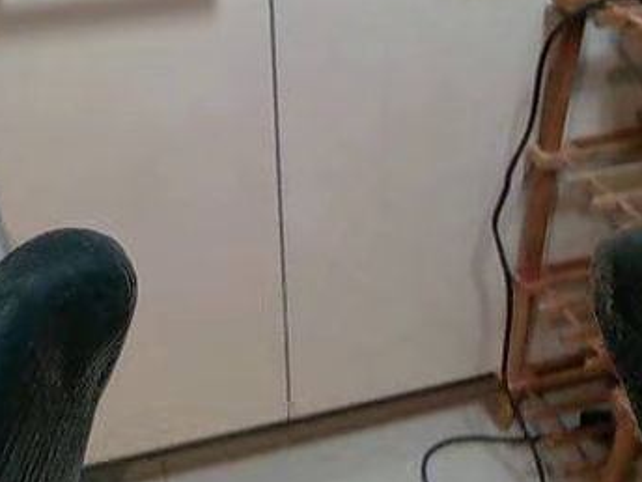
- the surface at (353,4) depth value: 71.7 cm
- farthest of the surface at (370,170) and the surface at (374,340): The surface at (374,340)
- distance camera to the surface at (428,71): 78.1 cm
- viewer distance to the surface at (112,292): 9.5 cm
